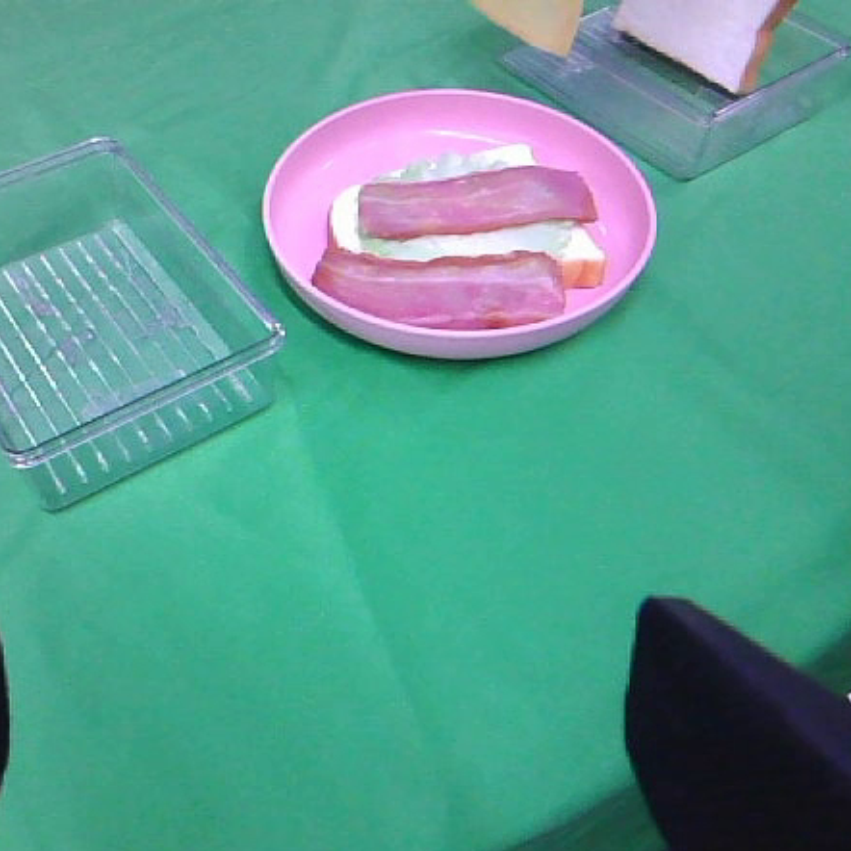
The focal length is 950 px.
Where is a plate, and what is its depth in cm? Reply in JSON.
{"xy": [376, 135], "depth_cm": 57.6}
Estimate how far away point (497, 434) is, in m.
0.452
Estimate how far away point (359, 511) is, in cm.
42.6
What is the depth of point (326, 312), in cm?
48.1
